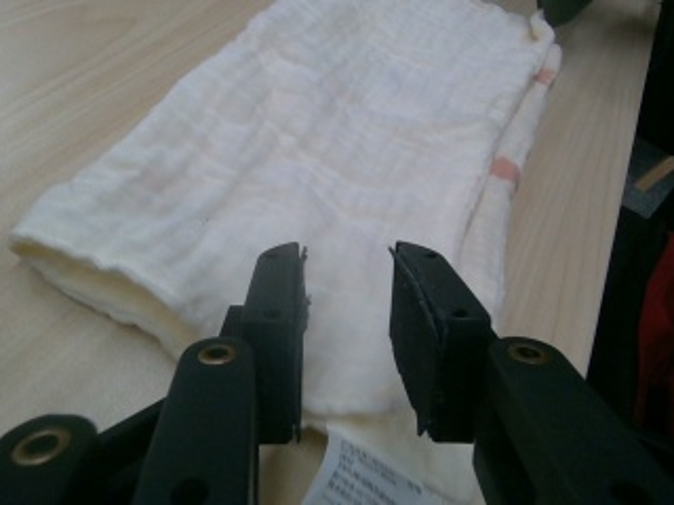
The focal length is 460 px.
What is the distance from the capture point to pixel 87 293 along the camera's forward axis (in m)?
0.13

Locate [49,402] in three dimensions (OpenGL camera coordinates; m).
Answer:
(-0.076, -0.040, -0.114)

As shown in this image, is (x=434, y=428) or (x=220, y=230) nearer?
(x=434, y=428)

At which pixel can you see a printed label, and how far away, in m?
(373,474), 0.103 m

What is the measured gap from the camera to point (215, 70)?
0.18 meters

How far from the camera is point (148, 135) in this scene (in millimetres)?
155

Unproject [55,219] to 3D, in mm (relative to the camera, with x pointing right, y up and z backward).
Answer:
(-71, 8, -109)

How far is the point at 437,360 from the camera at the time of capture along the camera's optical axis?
7.7cm

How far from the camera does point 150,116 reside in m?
0.16

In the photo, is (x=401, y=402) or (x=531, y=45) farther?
(x=531, y=45)

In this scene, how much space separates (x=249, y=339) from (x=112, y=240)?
5.9 centimetres

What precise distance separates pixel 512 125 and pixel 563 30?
148 millimetres

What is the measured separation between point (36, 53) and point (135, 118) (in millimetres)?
55

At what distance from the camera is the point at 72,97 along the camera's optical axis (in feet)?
0.57

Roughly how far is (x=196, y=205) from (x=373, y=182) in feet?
0.23

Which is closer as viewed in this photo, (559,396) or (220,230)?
(559,396)

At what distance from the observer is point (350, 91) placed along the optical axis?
211 mm

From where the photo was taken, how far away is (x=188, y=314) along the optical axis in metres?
0.10
